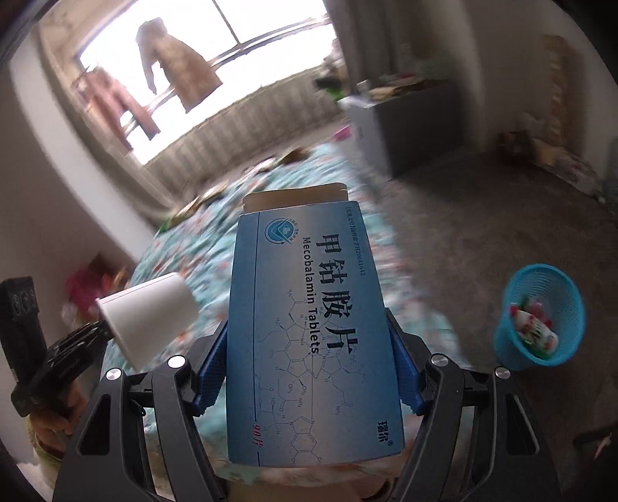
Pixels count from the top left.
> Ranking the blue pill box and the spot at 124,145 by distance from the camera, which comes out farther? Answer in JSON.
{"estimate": "spot at 124,145"}
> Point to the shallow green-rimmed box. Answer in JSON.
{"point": null}
